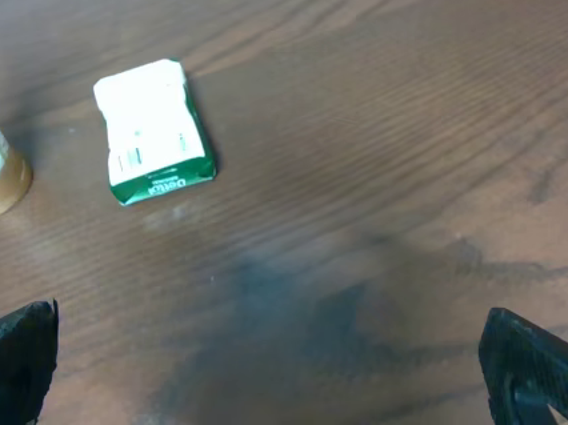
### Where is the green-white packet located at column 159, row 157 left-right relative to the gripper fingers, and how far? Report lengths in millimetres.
59mm left

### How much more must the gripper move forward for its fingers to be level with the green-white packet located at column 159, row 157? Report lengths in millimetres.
147mm

